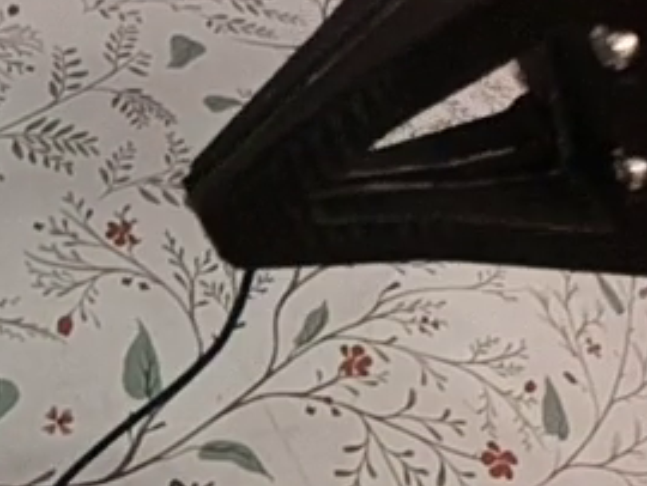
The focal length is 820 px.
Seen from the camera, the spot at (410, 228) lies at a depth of 12.2 centimeters.
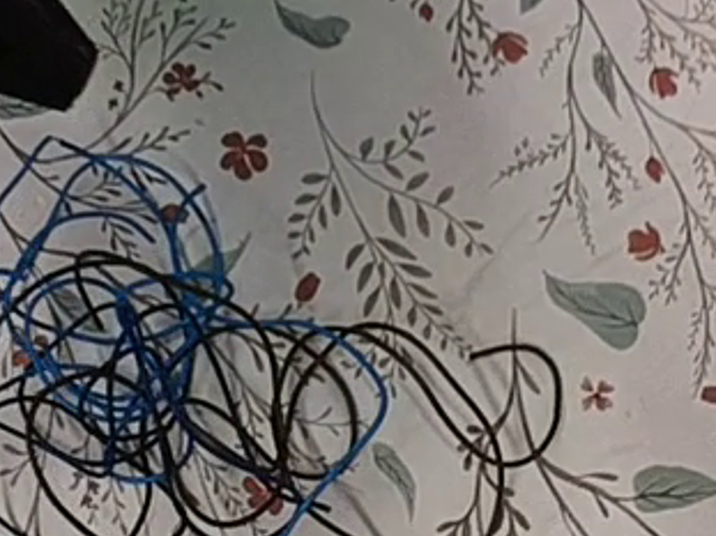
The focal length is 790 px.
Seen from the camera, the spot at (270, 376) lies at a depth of 23.4 centimeters.
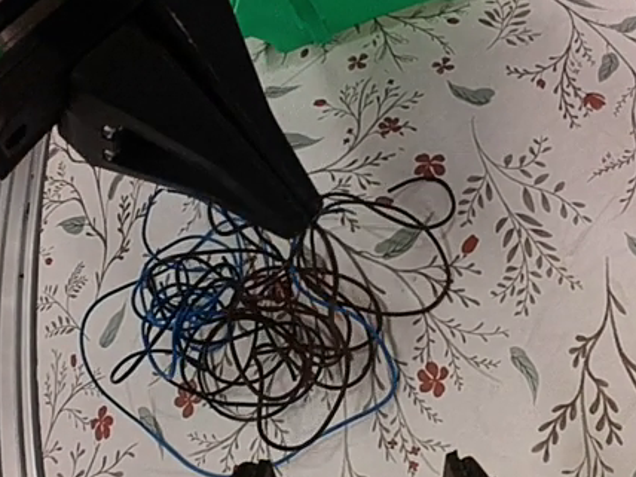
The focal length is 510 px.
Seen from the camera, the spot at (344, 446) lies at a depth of 20.5 centimeters.
